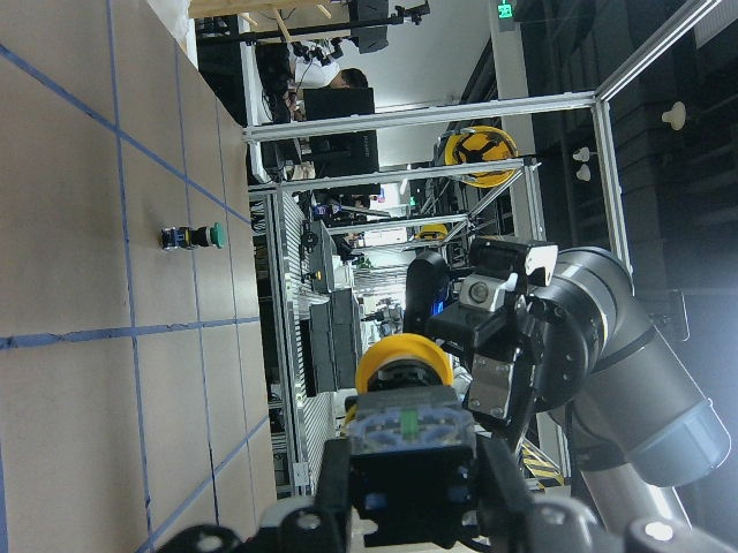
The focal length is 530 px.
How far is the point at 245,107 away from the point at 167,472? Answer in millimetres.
Looks like 1557 mm.

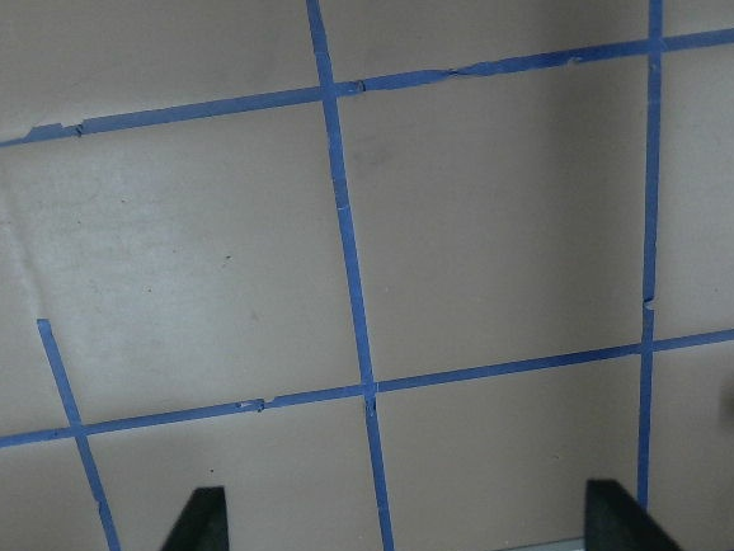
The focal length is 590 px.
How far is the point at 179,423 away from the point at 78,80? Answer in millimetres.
Looks like 278 mm.

